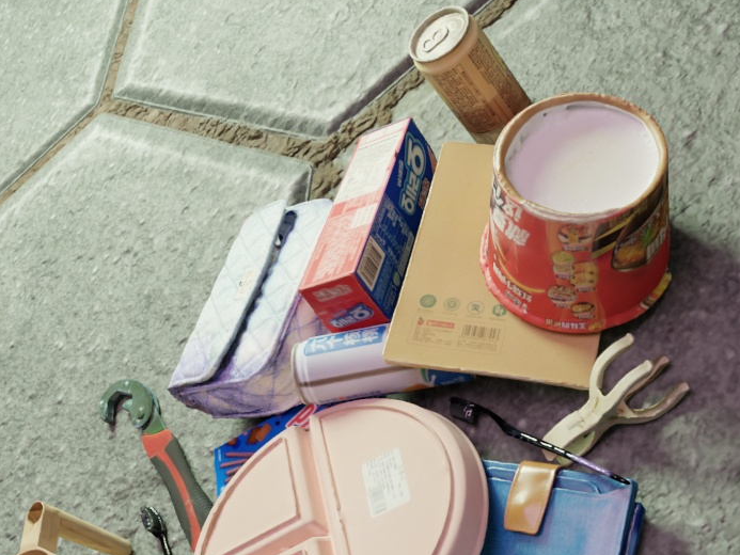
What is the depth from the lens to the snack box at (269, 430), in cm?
78.1
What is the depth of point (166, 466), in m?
0.87
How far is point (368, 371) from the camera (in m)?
0.71
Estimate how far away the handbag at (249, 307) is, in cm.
83.7
